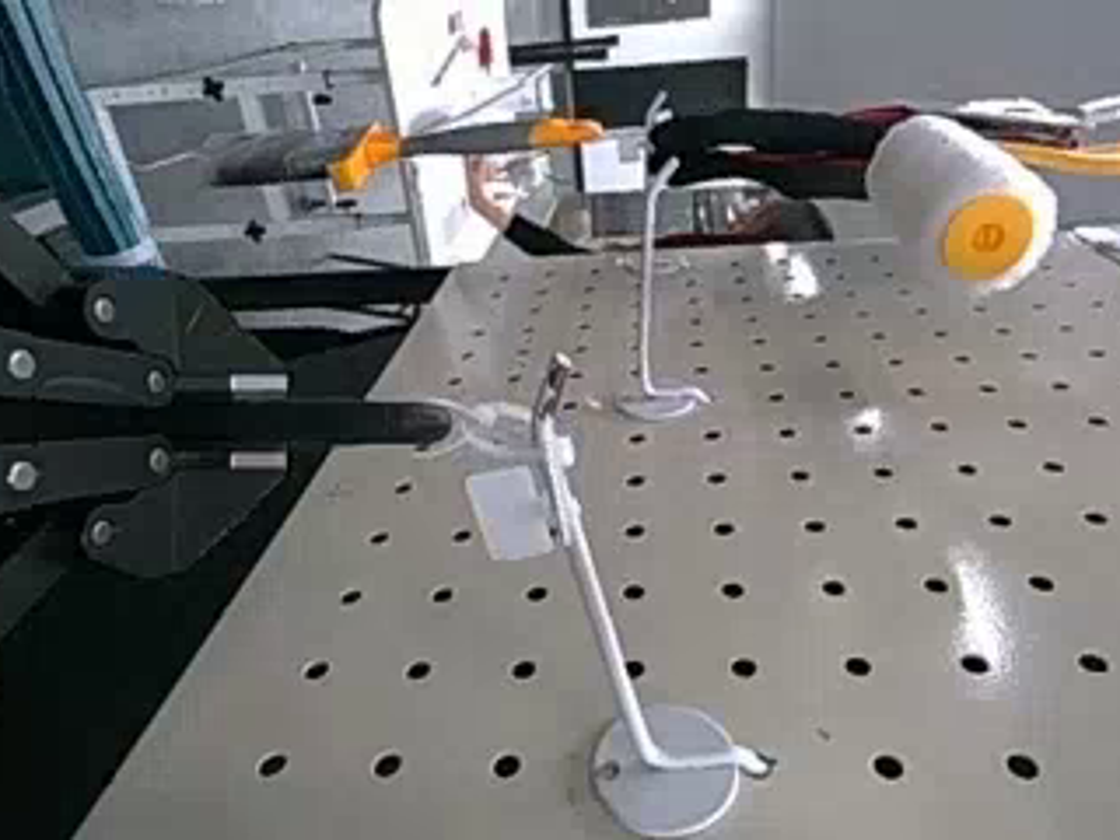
The white tag at x=509, y=512 has a width of 1.4 cm.
In camera coordinates, the hook at x=603, y=614 has a depth of 15.5 cm.
The white tag at x=509, y=512 has a depth from the camera of 14.8 cm.
The estimated distance from the hook at x=603, y=614 to the white tag at x=509, y=512 is 2.9 cm.
